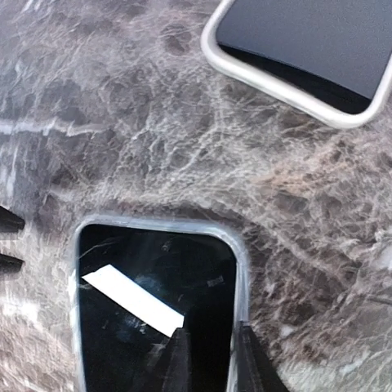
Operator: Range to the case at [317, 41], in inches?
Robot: Approx. 4 in.
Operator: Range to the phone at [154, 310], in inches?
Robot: Approx. 4 in.
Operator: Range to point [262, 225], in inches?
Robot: Approx. 4 in.
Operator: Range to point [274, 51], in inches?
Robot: Approx. 4 in.
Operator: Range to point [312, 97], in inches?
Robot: Approx. 4 in.
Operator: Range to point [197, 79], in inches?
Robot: Approx. 4 in.
